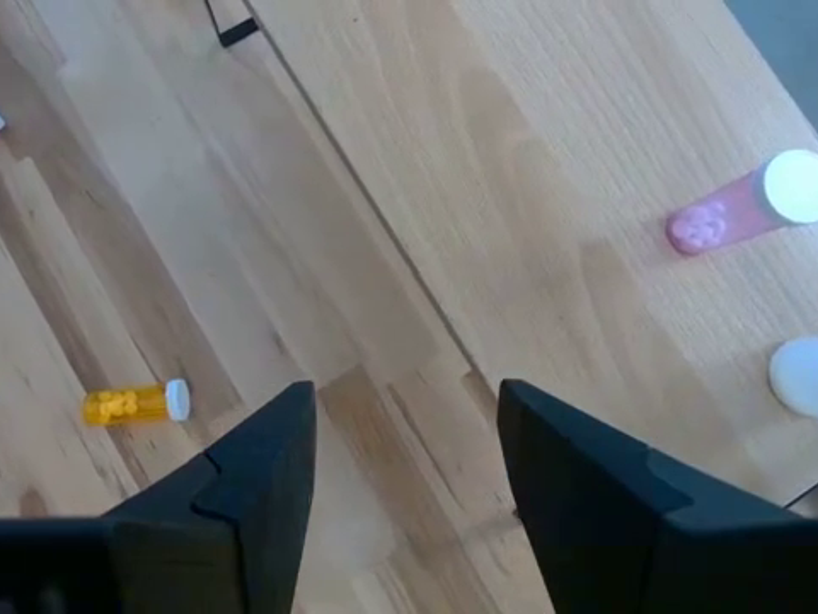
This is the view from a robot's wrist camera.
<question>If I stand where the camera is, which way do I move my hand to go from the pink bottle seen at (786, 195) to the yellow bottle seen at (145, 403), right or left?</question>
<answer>left</answer>
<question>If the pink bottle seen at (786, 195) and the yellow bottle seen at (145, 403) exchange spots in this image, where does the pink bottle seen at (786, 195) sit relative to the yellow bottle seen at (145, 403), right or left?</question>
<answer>left</answer>
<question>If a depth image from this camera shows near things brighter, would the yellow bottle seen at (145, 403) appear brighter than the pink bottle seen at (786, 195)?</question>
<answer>no</answer>
